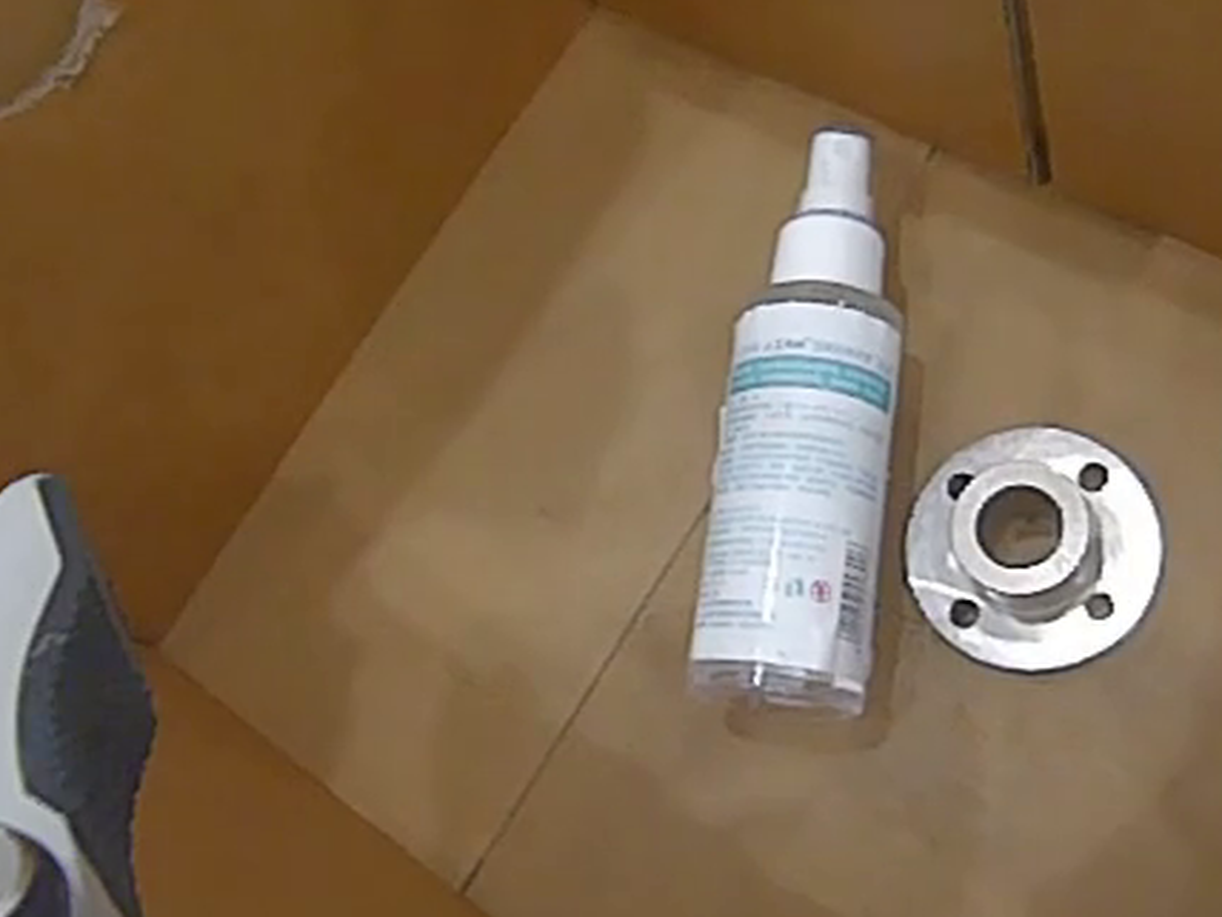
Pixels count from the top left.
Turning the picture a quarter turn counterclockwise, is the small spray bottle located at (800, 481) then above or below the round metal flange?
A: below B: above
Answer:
A: below
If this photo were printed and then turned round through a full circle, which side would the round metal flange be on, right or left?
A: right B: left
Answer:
A: right
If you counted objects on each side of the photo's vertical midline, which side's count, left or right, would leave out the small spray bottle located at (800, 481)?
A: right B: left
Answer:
B: left
